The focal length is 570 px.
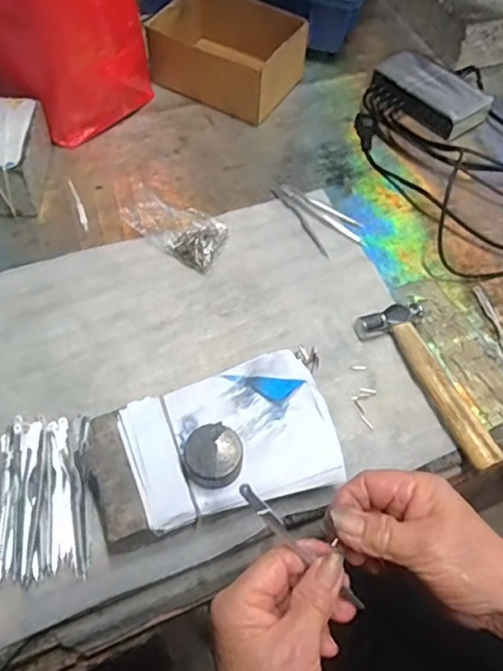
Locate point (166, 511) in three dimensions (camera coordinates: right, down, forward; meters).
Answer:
(-0.055, 0.114, 0.370)

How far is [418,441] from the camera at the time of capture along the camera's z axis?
0.445 metres

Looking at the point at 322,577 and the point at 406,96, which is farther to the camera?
the point at 406,96

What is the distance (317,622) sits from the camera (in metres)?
0.296

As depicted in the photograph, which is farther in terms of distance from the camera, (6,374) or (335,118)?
(335,118)

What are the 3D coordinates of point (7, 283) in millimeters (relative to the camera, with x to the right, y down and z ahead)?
(-215, -46, 505)

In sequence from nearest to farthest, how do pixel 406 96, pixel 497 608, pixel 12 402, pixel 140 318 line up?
pixel 497 608 → pixel 12 402 → pixel 140 318 → pixel 406 96

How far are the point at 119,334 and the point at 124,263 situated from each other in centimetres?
7.5

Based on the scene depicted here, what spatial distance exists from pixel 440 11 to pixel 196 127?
34.0 cm

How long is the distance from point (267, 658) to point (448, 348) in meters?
0.309

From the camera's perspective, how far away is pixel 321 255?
1.773ft

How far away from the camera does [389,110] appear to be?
24.87 inches

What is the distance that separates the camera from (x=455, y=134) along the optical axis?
2.061 ft

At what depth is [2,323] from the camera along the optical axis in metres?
0.483

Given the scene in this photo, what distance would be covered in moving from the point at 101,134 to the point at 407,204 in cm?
33.5

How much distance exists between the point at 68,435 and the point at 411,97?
0.508m

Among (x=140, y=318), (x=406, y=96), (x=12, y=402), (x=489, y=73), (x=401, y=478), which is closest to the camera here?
(x=401, y=478)

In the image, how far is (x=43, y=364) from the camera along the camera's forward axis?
467 millimetres

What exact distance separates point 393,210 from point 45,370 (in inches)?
14.37

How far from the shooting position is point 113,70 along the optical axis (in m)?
0.577

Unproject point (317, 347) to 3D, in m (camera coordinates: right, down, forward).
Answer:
(0.056, 0.011, 0.489)

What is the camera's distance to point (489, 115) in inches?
25.60

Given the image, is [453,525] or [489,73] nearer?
[453,525]
